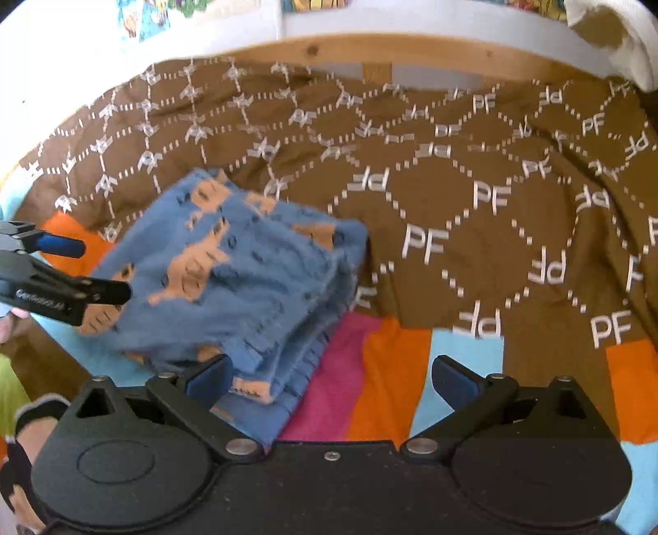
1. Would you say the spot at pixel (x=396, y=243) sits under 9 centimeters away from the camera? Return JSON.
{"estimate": false}
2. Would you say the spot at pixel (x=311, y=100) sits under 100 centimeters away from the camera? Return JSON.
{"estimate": true}
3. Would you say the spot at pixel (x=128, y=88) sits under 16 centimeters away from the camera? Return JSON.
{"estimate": false}
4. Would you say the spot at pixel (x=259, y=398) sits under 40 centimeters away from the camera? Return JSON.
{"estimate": true}
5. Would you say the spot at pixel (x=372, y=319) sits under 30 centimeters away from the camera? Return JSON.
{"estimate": true}
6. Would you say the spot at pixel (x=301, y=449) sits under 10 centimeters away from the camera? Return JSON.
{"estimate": true}
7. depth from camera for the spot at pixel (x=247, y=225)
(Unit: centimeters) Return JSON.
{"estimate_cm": 22.7}
